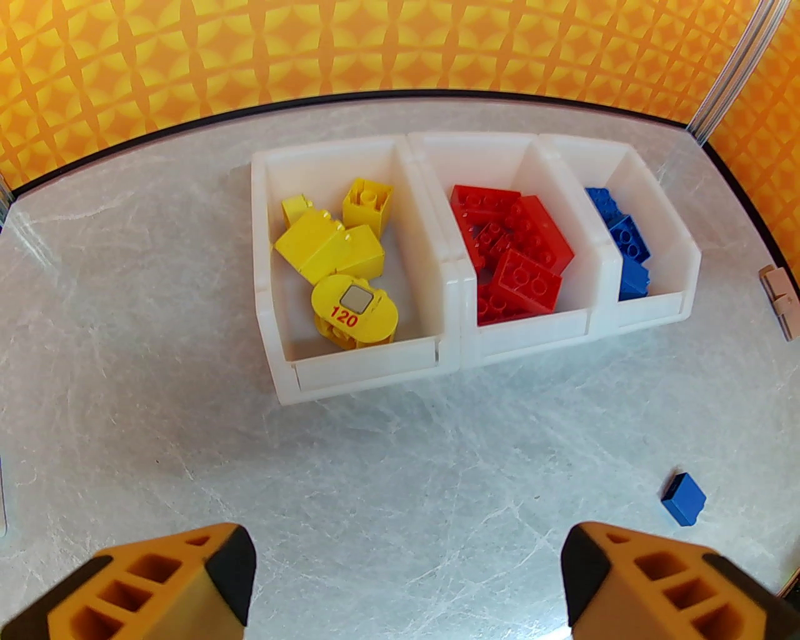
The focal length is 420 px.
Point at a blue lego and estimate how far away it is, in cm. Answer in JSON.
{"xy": [684, 500], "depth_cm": 26.3}
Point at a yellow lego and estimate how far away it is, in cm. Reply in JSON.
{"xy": [354, 314], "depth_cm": 28.3}
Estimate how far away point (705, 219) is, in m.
0.44
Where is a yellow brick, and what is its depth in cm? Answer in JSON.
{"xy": [315, 243], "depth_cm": 27.1}
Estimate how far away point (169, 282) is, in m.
0.32
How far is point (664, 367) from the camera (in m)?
0.33
